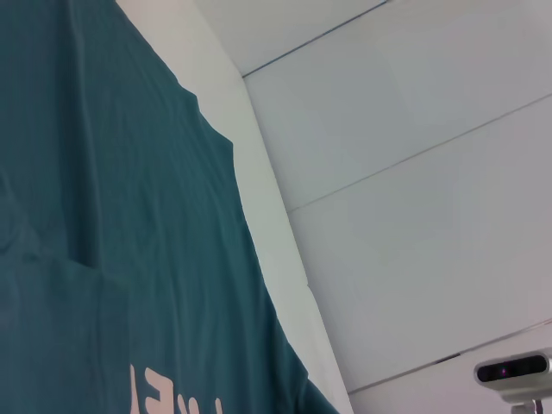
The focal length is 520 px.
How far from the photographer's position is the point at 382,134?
3.541 ft

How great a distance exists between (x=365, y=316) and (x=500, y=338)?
22.4 centimetres

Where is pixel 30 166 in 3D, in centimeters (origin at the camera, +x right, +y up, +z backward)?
(-14.9, 2.7, -32.9)

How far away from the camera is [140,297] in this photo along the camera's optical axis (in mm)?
385

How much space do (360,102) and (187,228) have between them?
0.705 metres

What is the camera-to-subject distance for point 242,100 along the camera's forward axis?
3.757ft

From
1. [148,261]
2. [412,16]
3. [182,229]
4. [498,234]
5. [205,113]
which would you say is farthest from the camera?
[412,16]

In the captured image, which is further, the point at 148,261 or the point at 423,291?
the point at 423,291

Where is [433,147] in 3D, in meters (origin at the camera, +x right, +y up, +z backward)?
(0.316, 0.121, -1.026)

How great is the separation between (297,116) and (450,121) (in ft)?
1.077

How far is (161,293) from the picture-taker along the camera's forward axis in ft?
1.372

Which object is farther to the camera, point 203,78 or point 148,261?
point 203,78

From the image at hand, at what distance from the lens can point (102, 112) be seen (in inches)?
18.05

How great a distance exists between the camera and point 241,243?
2.187 ft

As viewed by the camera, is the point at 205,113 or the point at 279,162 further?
the point at 279,162

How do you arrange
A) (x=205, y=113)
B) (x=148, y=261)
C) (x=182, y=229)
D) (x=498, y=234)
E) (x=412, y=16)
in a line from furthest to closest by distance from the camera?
(x=412, y=16) > (x=498, y=234) > (x=205, y=113) > (x=182, y=229) > (x=148, y=261)

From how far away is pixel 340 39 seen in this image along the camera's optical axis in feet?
3.961

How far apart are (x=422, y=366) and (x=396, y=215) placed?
0.280 metres

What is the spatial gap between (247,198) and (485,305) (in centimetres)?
43.9

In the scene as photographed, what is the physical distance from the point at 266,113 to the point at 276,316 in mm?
677

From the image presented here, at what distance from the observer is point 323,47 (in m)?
1.218

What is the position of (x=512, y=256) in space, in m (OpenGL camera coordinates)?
(0.409, -0.079, -0.897)

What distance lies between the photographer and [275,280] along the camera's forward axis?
77.0cm
